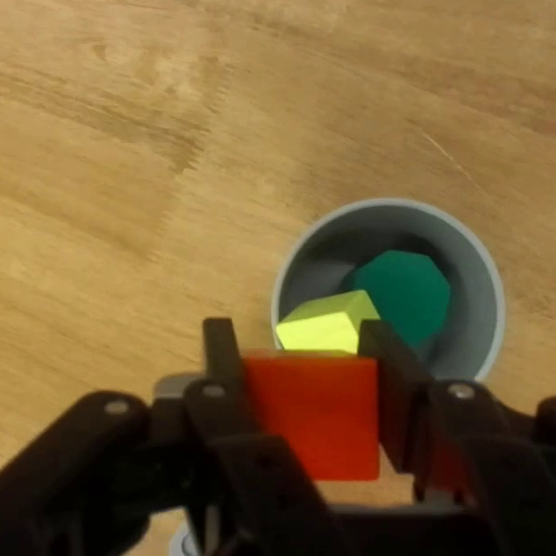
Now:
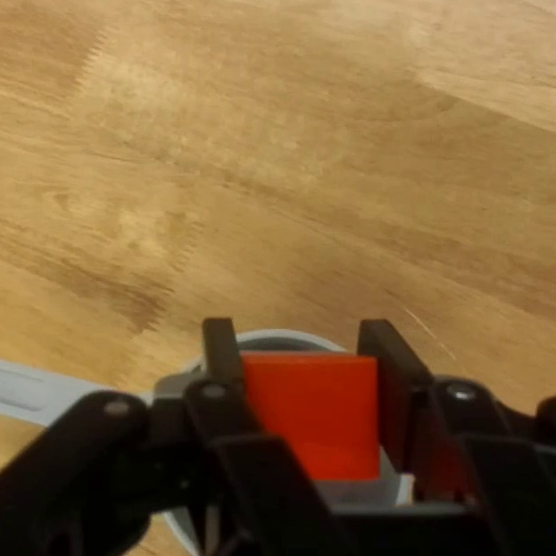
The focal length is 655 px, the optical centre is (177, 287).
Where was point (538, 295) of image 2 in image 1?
[546, 115]
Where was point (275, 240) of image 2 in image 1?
[303, 78]
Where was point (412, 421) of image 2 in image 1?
on the gripper
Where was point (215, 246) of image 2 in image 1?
[247, 87]
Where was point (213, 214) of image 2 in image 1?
[244, 57]
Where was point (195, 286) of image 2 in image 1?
[231, 126]
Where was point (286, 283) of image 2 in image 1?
[314, 118]
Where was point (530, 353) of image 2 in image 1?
[538, 168]
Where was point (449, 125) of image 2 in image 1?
out of view
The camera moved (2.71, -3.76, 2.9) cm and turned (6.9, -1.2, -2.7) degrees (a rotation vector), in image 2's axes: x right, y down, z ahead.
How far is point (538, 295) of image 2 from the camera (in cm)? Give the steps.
In image 1: (546, 115)
Lens distortion: small
Corrected for the turn = (546, 115) rotated by (-6.9, 1.2, 2.7) degrees = (562, 213)
Shift in y = 213 - 295 = -82 px
Pixels from centre = 213 - 287 = -74 px
Depth = (focal length * move down - pixels from centre * move ahead) / shift = (655 * (-3.76) - (-74) * 2.9) / (-82) = (-2462.8 - (-214.6)) / (-82) = -2248.2 / (-82) = 27.4 cm
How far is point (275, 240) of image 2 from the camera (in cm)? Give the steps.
In image 1: (303, 78)
Lens distortion: small
Corrected for the turn = (303, 78) rotated by (-6.9, 1.2, 2.7) degrees = (321, 168)
Shift in y = 168 - 240 = -72 px
Pixels from centre = 168 - 287 = -119 px
Depth = (focal length * move down - pixels from centre * move ahead) / shift = (655 * (-3.76) - (-119) * 2.9) / (-72) = (-2462.8 - (-345.1)) / (-72) = -2117.7 / (-72) = 29.4 cm
